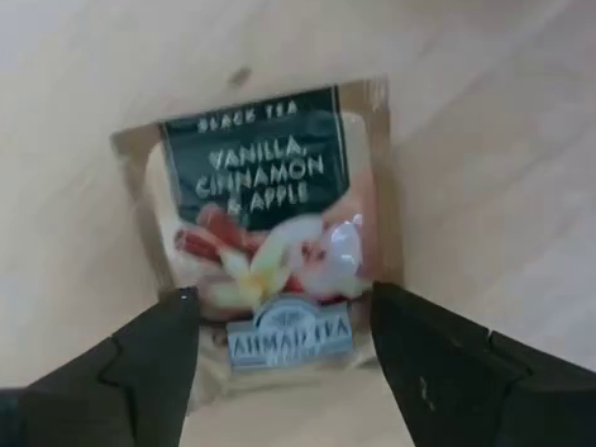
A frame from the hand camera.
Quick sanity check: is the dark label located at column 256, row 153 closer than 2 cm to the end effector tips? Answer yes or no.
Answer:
no
